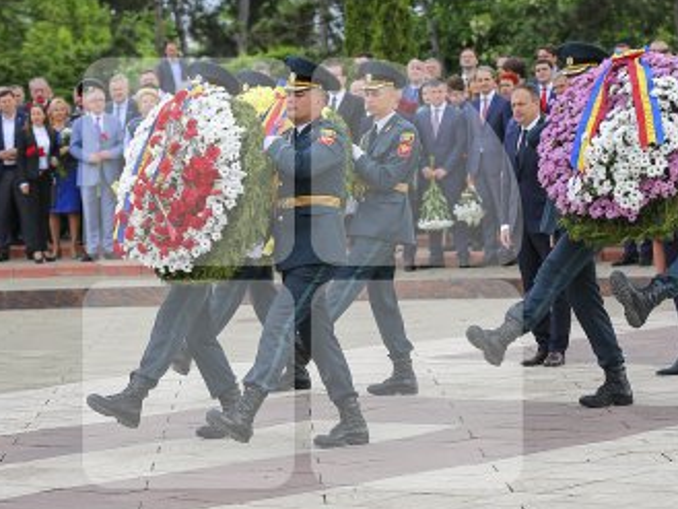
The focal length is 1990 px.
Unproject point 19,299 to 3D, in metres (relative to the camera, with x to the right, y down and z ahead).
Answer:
(-3.44, 0.49, 21.33)

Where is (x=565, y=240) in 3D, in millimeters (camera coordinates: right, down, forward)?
(1344, -85, 11817)

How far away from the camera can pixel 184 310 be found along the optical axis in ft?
36.2

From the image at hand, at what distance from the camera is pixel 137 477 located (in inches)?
394

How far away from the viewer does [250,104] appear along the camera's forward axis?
1094cm

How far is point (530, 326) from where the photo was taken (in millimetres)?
11613

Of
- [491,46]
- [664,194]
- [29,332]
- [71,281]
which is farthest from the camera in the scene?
[491,46]

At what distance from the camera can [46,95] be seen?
82.1ft

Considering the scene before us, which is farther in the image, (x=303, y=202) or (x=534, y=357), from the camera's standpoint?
(x=534, y=357)

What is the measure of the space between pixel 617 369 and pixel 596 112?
1537mm

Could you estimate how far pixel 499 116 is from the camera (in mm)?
20172

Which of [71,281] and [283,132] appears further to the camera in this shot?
[71,281]

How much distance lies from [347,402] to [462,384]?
104 inches

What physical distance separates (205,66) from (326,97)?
2.80 ft

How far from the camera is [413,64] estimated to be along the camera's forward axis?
22.5 meters

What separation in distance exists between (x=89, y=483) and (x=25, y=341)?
7880 mm

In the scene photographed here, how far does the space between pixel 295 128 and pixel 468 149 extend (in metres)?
10.8

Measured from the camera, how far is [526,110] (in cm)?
1373

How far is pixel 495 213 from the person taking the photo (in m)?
21.6

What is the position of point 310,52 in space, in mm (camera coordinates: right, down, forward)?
(-767, -5364, 52860)

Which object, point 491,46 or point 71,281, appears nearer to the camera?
point 71,281

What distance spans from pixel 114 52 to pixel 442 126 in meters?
29.7

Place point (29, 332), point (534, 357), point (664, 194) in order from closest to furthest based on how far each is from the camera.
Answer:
point (664, 194)
point (534, 357)
point (29, 332)
